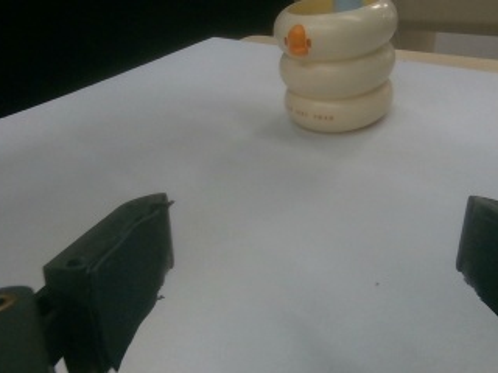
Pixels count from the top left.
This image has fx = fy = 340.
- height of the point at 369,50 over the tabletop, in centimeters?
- around 7.1 cm
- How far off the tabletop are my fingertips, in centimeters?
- around 8.6 cm
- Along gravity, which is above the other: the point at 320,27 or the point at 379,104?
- the point at 320,27
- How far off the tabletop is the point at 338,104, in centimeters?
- around 3.1 cm
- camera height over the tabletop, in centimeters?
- around 16.2 cm
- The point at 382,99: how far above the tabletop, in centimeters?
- around 2.5 cm
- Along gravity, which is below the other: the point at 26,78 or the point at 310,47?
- the point at 26,78
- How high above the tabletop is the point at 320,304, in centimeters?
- around 0.0 cm
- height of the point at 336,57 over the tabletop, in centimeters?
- around 6.9 cm
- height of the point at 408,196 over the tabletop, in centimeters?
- around 0.0 cm
